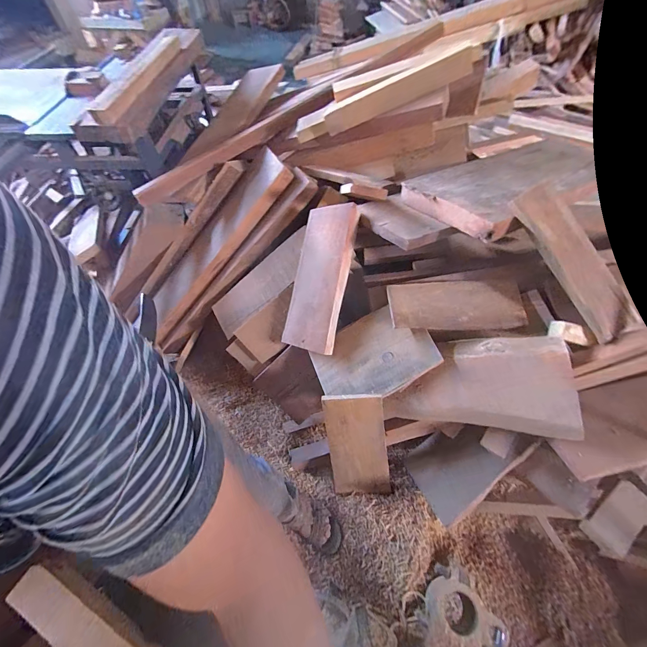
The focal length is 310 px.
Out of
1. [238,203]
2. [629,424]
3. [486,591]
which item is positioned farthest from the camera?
[238,203]

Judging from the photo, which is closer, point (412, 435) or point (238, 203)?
point (412, 435)

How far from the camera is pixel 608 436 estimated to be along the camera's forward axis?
73.4 cm

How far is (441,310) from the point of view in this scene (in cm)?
84.2

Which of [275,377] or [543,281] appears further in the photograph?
[275,377]

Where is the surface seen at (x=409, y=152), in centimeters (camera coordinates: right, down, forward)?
(31.0, -61.8, 110.7)

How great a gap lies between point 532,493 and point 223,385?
112.5 centimetres

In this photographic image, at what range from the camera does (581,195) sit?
0.92 metres

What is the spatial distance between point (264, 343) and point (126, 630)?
0.74 meters

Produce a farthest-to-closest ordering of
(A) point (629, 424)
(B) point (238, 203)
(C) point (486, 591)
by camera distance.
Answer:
1. (B) point (238, 203)
2. (C) point (486, 591)
3. (A) point (629, 424)

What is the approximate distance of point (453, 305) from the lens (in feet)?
2.78

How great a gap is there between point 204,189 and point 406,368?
930 mm

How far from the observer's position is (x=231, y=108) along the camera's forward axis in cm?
125.0

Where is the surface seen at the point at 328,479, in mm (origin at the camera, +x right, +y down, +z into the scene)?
(16, 507, 997)

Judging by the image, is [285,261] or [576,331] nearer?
[576,331]

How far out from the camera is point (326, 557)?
2.910ft

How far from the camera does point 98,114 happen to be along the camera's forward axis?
0.97 m

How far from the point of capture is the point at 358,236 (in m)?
1.08

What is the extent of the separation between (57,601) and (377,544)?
750 mm

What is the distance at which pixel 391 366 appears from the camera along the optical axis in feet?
2.81

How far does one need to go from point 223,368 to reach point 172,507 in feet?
3.87

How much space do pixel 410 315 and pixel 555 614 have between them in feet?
3.02

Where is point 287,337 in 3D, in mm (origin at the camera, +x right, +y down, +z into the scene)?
(-115, 46, 981)
